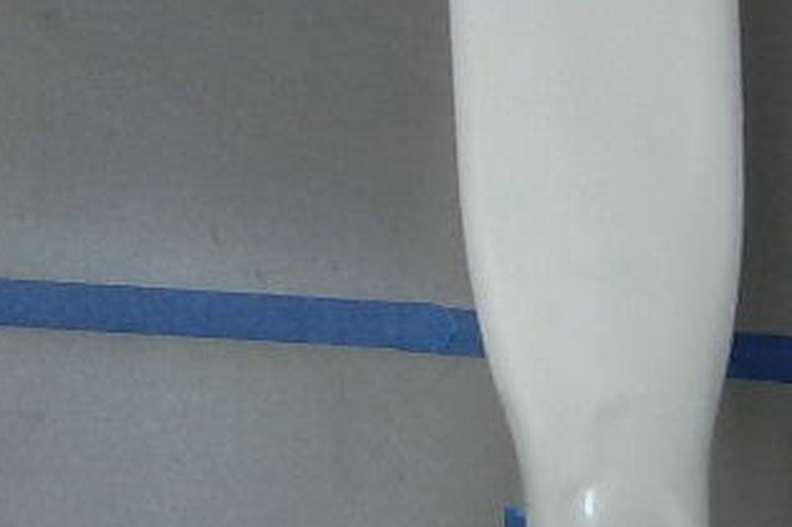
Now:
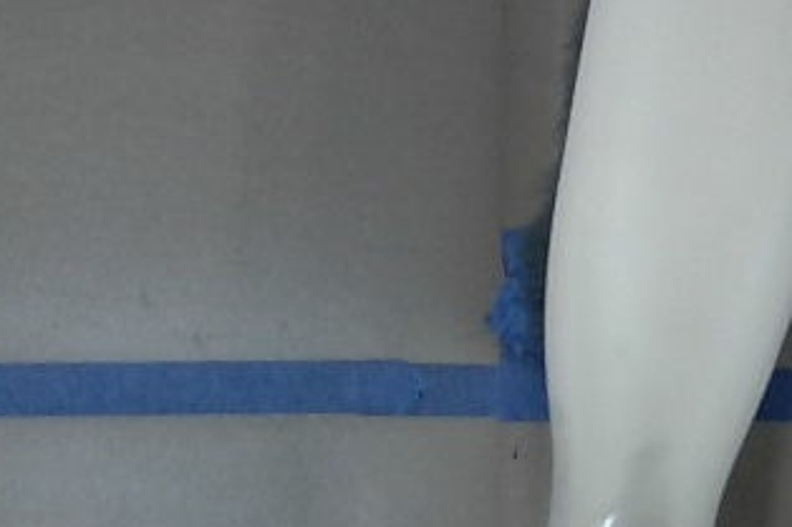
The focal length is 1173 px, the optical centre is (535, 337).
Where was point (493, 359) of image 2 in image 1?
hidden
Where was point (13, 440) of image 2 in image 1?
[90, 350]
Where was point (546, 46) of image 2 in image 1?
out of view
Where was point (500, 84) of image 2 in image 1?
out of view
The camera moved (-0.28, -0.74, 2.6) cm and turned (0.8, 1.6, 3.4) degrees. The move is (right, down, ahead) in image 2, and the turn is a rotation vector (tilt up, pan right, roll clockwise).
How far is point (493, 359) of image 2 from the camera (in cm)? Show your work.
Match in image 1: hidden, so can't triangulate
Depth by eye ≈ 22.7 cm
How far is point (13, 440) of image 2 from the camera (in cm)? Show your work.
Match in image 1: (90, 350)
Lens distortion: small
With the camera's turn undone = (90, 350) rotated by (-0.8, -1.6, -3.4) degrees = (54, 394)
Disparity in y = 394 - 440 = -46 px
Pixels from centre = 394 - 337 = 57 px
Depth = (focal length × move down - pixels from centre × move ahead) / disparity = (1173 × (-0.74) - 57 × 2.6) / (-46) = (-868.02 - 148.2) / (-46) = -1016.22 / (-46) = 22.1 cm
